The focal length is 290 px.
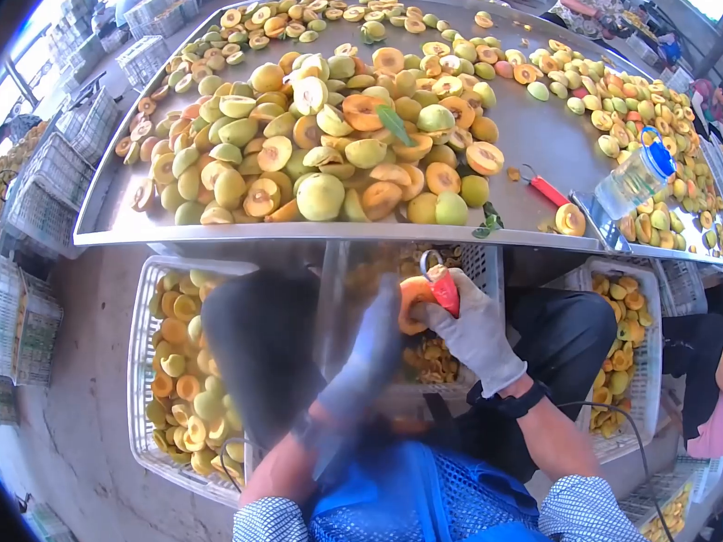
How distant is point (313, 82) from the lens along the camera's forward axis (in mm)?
349

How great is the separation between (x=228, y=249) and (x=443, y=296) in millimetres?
474

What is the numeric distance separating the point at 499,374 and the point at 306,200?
1.020ft

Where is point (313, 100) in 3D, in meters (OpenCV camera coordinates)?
(-0.076, -0.250, 0.363)

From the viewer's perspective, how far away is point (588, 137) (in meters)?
0.495

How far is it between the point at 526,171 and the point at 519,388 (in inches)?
16.48

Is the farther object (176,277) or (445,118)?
(176,277)

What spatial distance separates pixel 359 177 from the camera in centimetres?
41.3

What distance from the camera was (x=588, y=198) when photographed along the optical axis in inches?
16.90

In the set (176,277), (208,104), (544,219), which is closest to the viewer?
(208,104)

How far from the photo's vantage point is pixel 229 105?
1.176 ft

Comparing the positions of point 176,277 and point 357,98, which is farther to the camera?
point 176,277

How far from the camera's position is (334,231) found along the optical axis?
37.5 centimetres

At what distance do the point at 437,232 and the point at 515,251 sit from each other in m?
0.490

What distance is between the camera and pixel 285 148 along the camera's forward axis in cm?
38.1

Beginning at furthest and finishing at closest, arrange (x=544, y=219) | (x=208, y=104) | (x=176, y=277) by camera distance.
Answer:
(x=176, y=277), (x=544, y=219), (x=208, y=104)

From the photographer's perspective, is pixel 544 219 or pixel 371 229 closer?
pixel 371 229

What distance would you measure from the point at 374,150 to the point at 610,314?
1.378ft

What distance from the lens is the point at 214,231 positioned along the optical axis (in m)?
0.384

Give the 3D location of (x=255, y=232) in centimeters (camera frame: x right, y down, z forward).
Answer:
(-14.9, -5.4, 37.9)

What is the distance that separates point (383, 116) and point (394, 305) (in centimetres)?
26.1

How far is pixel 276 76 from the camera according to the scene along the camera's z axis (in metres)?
0.395

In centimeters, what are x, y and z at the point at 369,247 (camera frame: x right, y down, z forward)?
(2.2, -6.6, 80.3)
